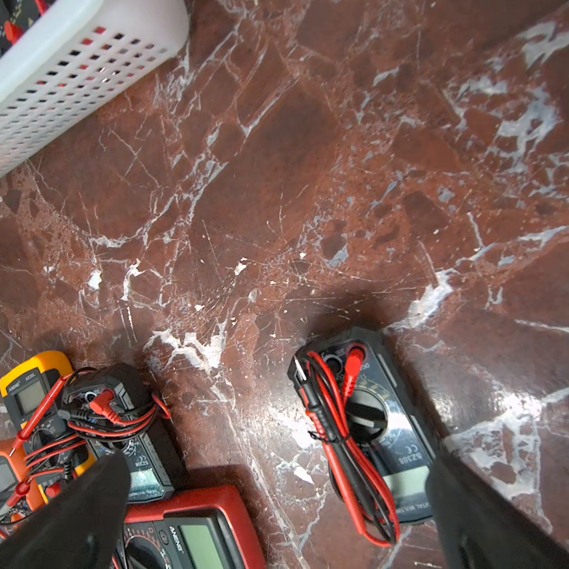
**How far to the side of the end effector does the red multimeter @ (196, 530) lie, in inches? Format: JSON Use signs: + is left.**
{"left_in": 2.6}

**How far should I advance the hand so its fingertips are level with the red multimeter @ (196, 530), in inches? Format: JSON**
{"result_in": 3.5}

